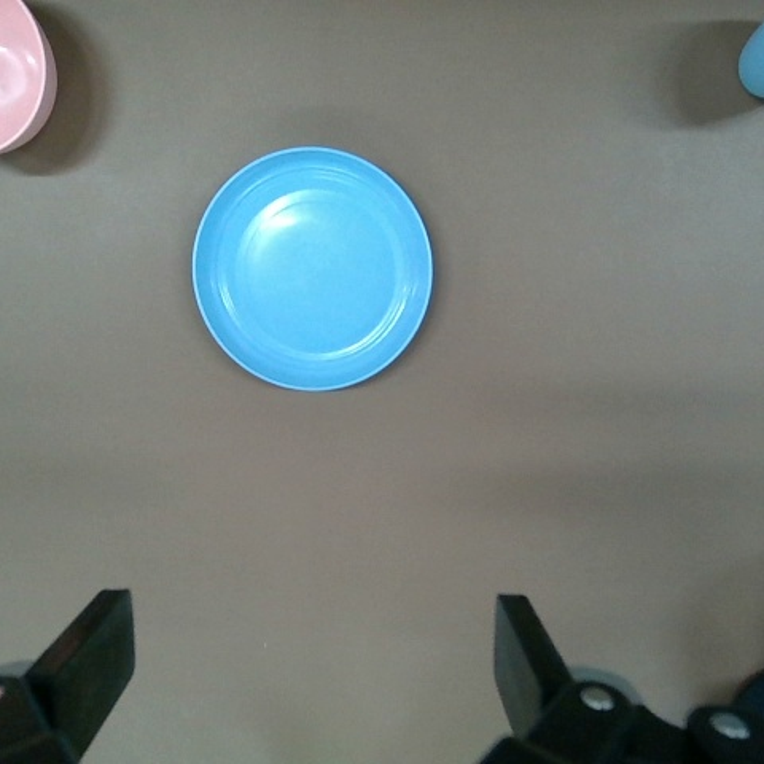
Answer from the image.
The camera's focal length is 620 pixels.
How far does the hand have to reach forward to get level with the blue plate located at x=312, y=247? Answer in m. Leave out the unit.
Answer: 0.378
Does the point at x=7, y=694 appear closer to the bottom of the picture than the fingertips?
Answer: yes
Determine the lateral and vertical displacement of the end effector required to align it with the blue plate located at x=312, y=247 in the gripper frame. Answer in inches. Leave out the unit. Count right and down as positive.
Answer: [-1.0, -5.2]
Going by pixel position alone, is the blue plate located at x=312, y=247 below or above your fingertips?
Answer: above
